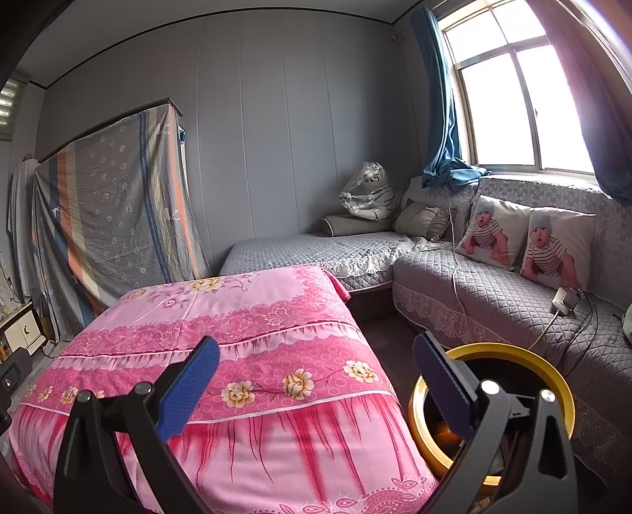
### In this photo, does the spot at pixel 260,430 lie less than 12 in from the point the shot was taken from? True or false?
True

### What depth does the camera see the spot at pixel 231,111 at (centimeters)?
166.9 cm

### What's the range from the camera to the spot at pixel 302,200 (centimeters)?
206.4 cm

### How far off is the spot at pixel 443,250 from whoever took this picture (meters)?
1.287 m

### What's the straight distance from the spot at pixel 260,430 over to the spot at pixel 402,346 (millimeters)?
1094 mm

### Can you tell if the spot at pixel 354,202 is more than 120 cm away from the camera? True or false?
True

